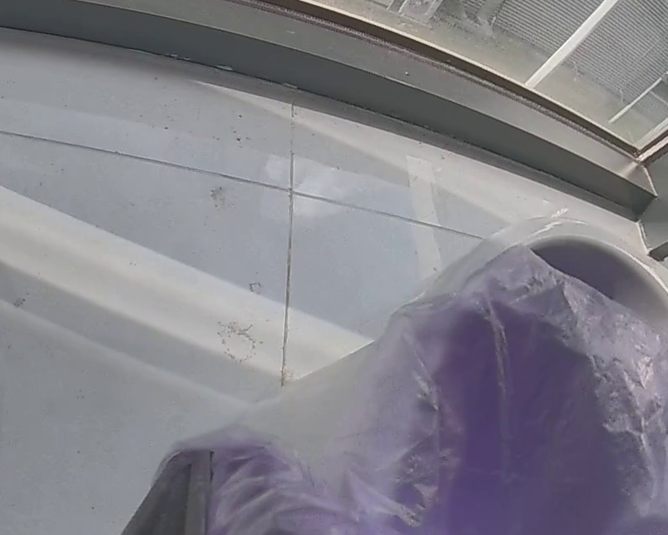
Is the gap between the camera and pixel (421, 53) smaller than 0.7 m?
yes
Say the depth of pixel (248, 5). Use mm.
409 mm
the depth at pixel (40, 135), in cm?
30.4 cm
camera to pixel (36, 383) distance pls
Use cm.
24.6 cm
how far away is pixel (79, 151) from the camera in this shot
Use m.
0.317 m
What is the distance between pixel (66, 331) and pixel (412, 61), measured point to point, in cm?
46.2 cm
